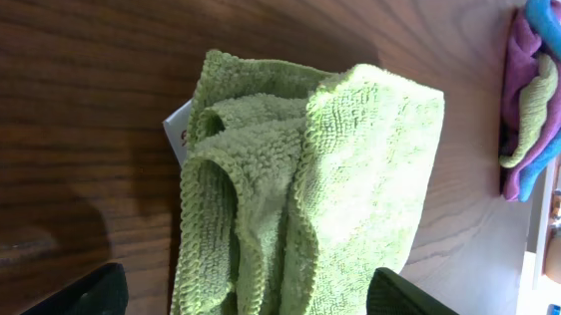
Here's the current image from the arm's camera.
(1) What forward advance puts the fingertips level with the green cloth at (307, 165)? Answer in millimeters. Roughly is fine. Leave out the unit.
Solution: 16
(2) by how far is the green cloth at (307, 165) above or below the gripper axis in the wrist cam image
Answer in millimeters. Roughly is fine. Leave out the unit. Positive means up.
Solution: 30
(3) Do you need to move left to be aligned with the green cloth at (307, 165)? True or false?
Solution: false
